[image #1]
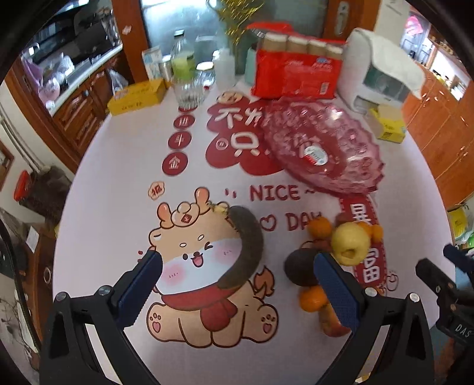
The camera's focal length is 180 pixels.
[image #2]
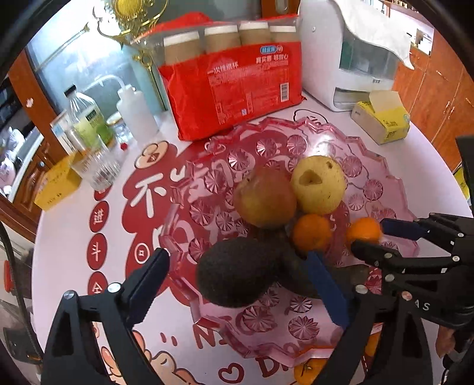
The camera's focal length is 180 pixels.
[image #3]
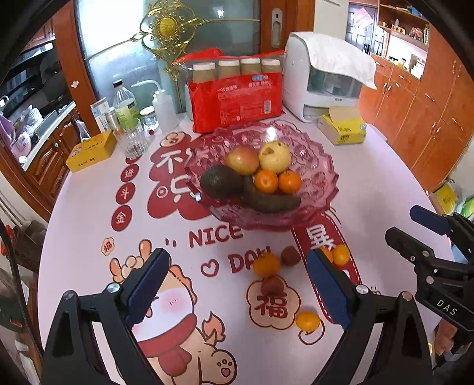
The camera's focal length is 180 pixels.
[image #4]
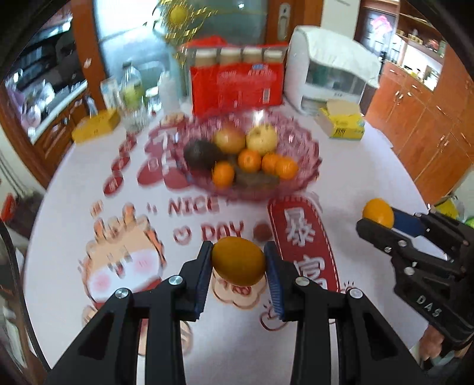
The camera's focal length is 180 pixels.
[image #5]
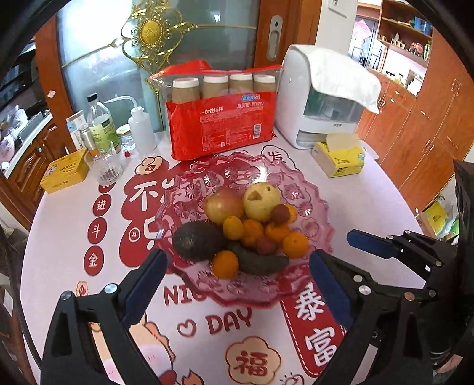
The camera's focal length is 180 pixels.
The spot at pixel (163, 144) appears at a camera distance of 469 mm.
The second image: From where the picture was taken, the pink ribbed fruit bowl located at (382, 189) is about 174 mm away.
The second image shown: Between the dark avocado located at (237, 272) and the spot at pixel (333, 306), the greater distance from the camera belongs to the dark avocado located at (237, 272).
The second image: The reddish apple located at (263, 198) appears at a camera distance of 170 mm.
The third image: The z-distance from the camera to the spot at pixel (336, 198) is 345 mm.
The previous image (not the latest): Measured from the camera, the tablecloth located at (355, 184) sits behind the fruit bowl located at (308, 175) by 82 mm.
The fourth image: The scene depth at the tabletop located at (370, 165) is 396 mm.
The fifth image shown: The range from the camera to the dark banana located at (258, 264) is 243 mm.
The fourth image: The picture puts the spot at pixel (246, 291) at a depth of 240 mm.
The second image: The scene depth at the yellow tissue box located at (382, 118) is 249 mm.
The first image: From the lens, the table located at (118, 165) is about 347 mm away.
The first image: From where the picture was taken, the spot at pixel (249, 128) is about 394 mm away.
